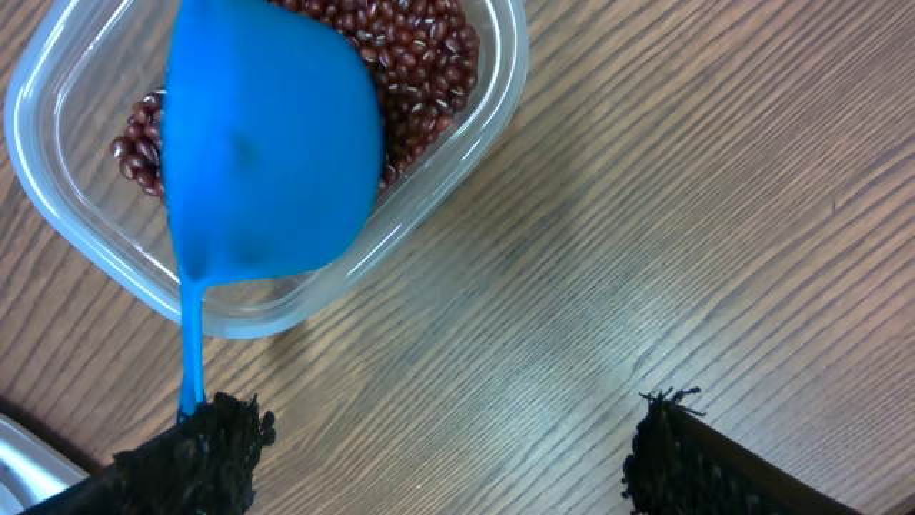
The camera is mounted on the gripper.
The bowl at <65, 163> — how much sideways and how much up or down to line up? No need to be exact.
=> left by 13 centimeters, up by 4 centimeters
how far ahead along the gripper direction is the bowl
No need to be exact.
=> 8 centimeters
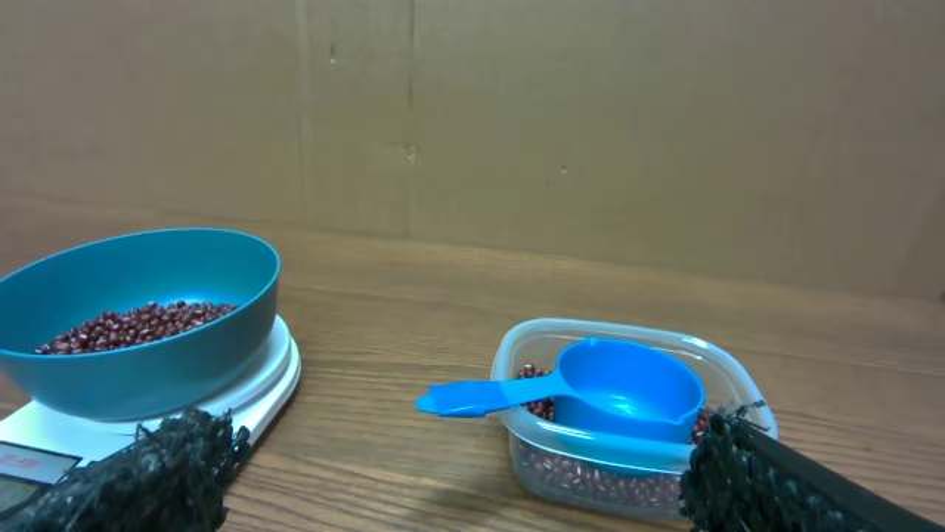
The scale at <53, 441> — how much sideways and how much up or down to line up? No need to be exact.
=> left by 25 centimeters, down by 15 centimeters
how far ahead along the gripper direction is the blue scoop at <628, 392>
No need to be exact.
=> 18 centimeters
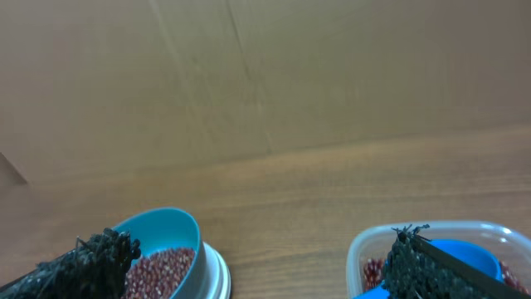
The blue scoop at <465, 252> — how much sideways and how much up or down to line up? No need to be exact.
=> right by 18 centimeters, down by 11 centimeters
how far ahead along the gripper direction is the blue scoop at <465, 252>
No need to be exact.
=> 11 centimeters
